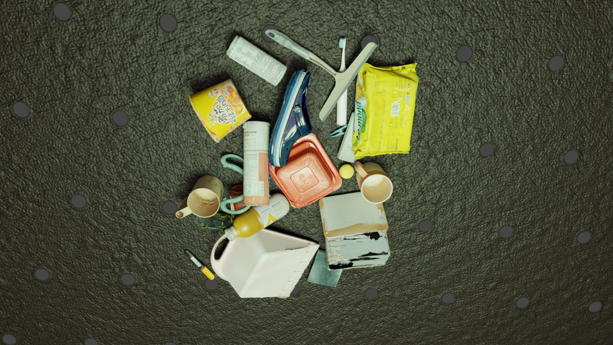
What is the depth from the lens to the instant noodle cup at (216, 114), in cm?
109.5
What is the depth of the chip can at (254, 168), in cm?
113.4
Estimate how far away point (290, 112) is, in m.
1.06
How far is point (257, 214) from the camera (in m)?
1.16
